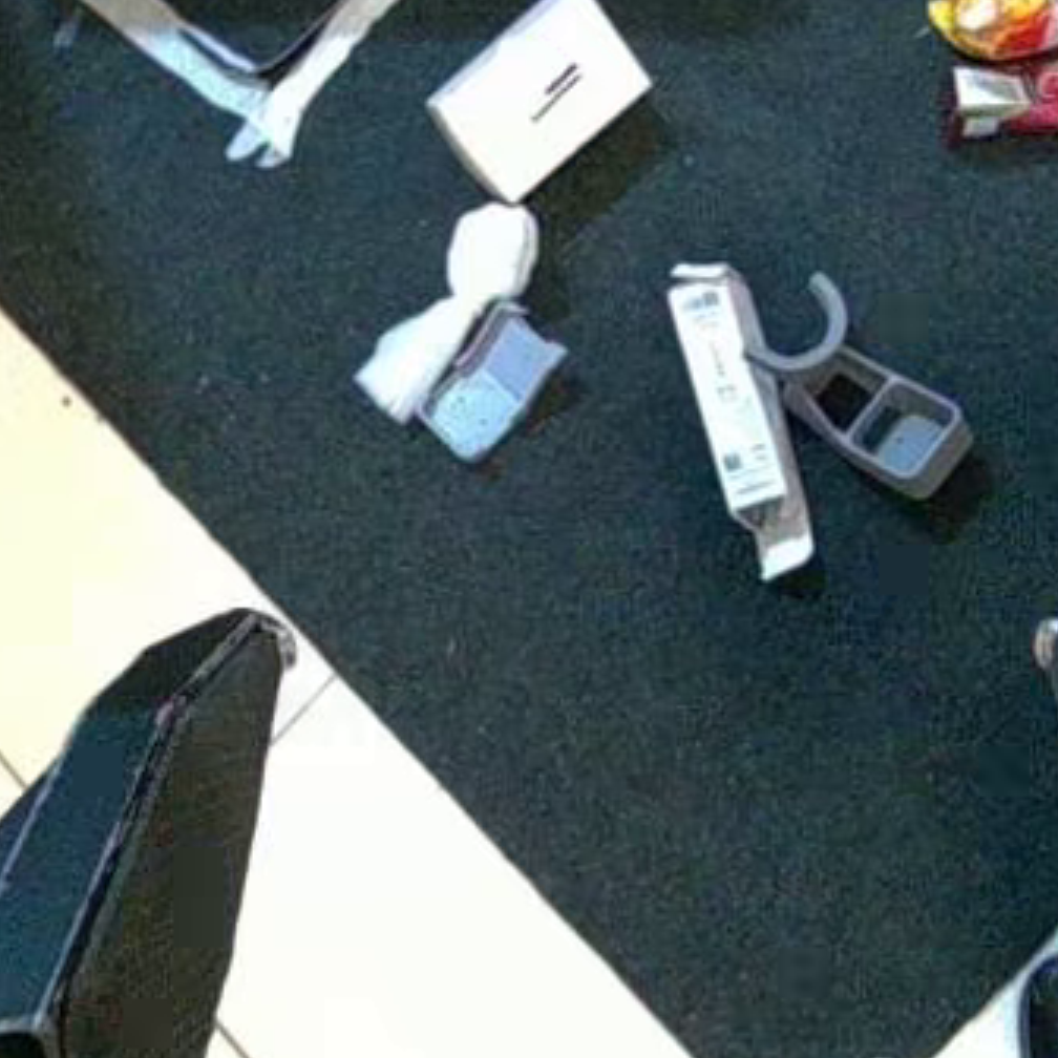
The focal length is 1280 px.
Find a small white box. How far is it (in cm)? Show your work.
Position in the image: (558, 77)
Opposite edges: (464, 160), (613, 29)
Apparent size = sqrt((613 - 464)^2 + (160 - 29)^2) = 198 px
Actual size: about 10.6 cm
Depth = focal length * actual size / apparent size = 1280 * 10.6 / 198 = 68.5 cm
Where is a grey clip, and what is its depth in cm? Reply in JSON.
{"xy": [886, 423], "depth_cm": 64.7}
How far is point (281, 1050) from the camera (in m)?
0.684
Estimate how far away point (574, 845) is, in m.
0.666
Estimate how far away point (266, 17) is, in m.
0.790
